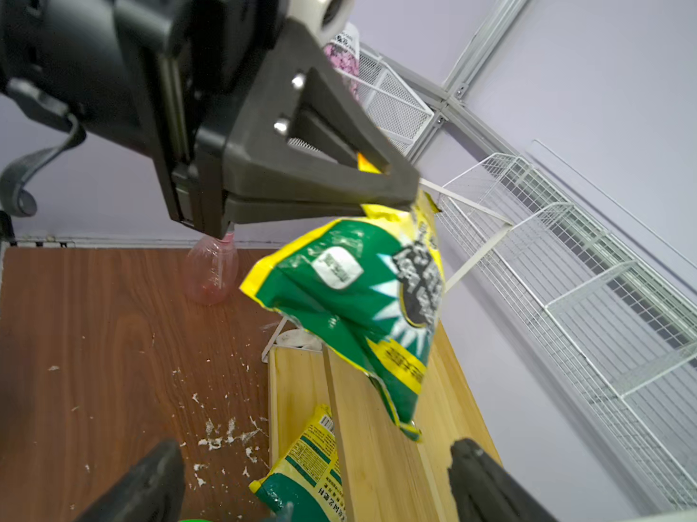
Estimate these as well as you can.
1. Is the arm lined up on the crinkly yellow-green fertilizer bag at pixel <355, 280>, give or take 2.3 cm?
No.
2. how far in front of the tool tip is the crinkly yellow-green fertilizer bag at pixel <355, 280>, along the approach
~4.4 cm.
